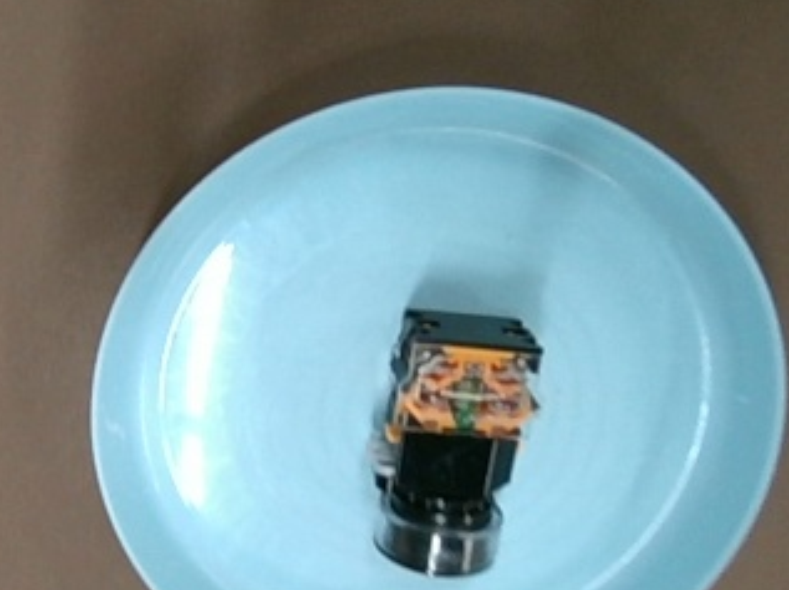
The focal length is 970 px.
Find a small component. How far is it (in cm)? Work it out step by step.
Pixel: (464, 402)
Edges: (427, 570), (478, 317)
Size in pixels = sqrt((478 - 427)^2 + (570 - 317)^2) = 258 px
Actual size ≈ 6.8 cm
Distance = focal length * actual size / size in pixels = 970 * 6.8 / 258 = 25.6 cm
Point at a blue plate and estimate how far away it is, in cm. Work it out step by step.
Pixel: (436, 197)
Edges: (93, 400), (782, 400)
Size in pixels = 782 - 93 = 689 px
Actual size ≈ 18.2 cm
Distance = focal length * actual size / size in pixels = 970 * 18.2 / 689 = 25.6 cm
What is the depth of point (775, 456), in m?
0.254
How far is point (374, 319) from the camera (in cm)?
26.0
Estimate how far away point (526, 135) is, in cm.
23.4
